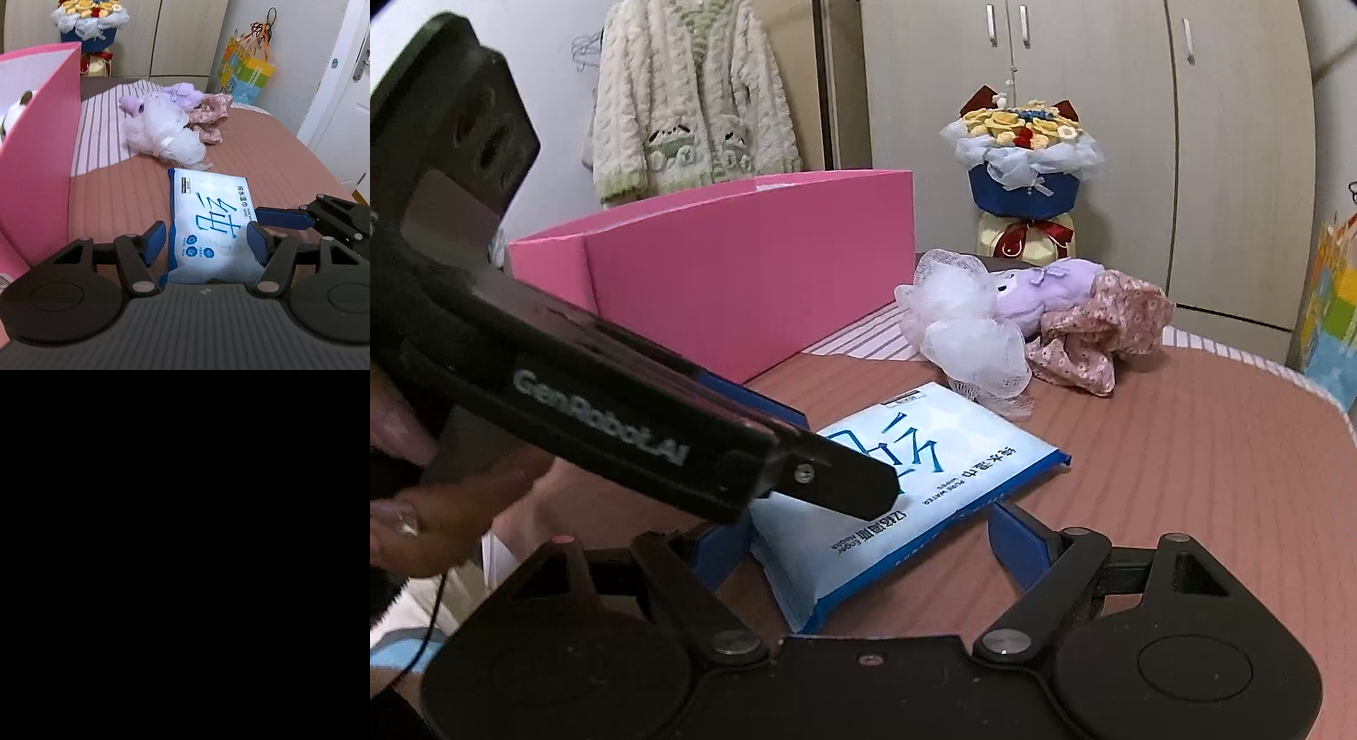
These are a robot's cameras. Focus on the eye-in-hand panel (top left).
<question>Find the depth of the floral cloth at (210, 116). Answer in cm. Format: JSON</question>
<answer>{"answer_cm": 25.1}</answer>
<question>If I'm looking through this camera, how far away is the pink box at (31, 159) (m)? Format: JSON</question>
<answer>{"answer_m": 0.087}</answer>
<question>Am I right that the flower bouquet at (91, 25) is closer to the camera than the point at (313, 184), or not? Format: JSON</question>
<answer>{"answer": false}</answer>
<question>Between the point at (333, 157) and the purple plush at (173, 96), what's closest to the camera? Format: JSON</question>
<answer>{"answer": "purple plush at (173, 96)"}</answer>
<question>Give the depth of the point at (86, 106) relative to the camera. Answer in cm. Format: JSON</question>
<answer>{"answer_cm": 30.2}</answer>
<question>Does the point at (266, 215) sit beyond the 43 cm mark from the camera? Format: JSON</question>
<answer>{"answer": false}</answer>
